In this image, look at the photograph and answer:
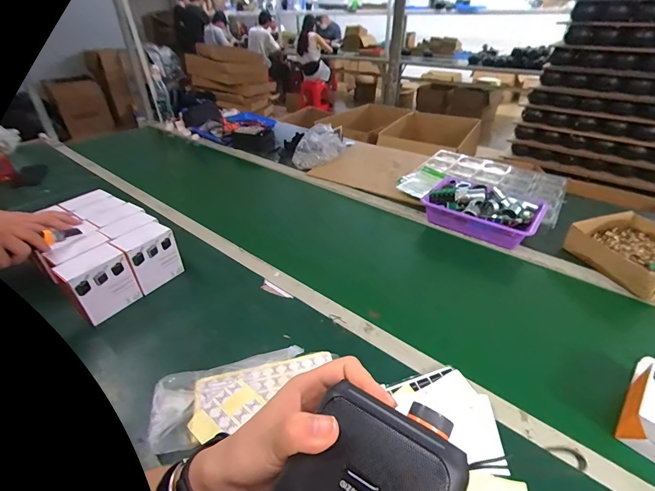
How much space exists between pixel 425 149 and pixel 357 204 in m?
0.842

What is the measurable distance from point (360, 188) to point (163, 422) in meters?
0.853

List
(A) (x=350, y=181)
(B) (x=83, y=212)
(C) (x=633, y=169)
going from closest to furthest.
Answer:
(B) (x=83, y=212)
(A) (x=350, y=181)
(C) (x=633, y=169)

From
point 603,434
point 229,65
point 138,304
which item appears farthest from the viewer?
point 229,65

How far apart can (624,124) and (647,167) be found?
0.269 metres

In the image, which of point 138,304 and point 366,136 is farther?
point 366,136

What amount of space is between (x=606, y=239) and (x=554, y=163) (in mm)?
1518

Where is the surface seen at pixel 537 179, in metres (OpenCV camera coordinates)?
(0.713, -0.223, 1.130)

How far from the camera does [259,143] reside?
148.7cm

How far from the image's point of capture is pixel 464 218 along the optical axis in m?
0.834

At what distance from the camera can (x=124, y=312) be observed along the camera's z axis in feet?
2.175

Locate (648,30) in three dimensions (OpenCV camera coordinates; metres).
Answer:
(1.561, -1.044, 1.618)

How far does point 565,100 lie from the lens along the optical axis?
1.889 meters

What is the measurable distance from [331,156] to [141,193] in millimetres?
683

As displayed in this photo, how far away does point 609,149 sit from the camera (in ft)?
6.085

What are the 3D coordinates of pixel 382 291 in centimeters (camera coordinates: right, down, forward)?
(17.1, 14.4, 104.1)

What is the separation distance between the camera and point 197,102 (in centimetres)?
197.6

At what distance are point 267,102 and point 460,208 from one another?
2.107 metres

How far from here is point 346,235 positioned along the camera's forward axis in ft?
3.735

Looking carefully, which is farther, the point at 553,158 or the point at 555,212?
the point at 553,158

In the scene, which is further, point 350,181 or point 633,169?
point 633,169

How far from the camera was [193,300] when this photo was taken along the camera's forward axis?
688 millimetres

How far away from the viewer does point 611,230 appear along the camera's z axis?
82.0cm
